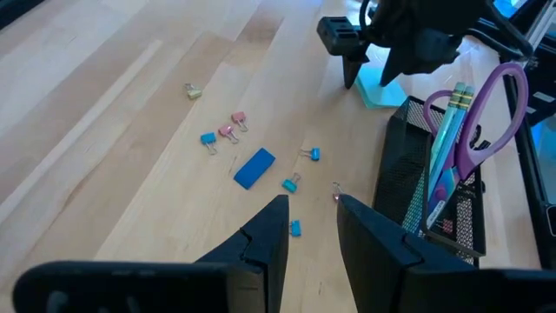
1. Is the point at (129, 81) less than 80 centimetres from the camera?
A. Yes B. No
A
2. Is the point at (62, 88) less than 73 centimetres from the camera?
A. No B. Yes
B
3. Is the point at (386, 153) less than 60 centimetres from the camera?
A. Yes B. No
A
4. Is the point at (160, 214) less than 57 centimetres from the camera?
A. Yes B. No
A
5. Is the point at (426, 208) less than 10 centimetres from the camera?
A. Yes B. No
B
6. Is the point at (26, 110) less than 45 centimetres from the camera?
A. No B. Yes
B
